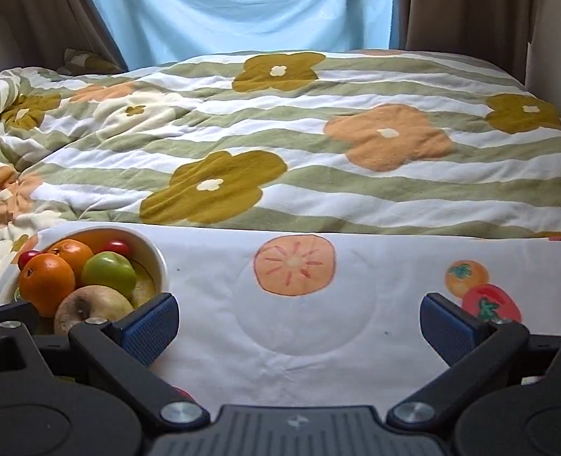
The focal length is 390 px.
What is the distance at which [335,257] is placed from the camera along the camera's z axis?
0.39m

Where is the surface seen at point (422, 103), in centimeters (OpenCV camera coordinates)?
(36.8, -32.1, 94.8)

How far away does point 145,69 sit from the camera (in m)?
1.31

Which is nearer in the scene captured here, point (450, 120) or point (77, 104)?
point (450, 120)

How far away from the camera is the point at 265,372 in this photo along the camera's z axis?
31.1 cm

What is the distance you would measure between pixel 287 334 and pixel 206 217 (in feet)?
1.35

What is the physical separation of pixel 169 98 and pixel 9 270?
837 mm

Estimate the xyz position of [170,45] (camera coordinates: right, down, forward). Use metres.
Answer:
(-0.484, -0.781, 1.542)

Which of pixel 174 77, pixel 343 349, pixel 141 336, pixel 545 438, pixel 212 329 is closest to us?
pixel 545 438

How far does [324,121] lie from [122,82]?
0.76 metres

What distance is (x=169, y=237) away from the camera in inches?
17.34

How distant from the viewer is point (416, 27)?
1.26 metres

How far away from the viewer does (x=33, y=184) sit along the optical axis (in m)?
0.91

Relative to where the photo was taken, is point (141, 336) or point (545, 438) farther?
point (141, 336)

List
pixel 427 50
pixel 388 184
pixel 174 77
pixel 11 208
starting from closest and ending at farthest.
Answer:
pixel 388 184 < pixel 11 208 < pixel 174 77 < pixel 427 50

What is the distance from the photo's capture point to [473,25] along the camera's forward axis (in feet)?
3.94

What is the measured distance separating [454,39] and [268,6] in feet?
2.42

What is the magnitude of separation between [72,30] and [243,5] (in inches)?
31.34

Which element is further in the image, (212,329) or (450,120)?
(450,120)

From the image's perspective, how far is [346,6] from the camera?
1.38m

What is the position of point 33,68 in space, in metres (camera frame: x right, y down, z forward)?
(-1.025, -0.633, 1.300)

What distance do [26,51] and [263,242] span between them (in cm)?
171.9

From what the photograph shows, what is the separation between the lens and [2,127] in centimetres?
98.5
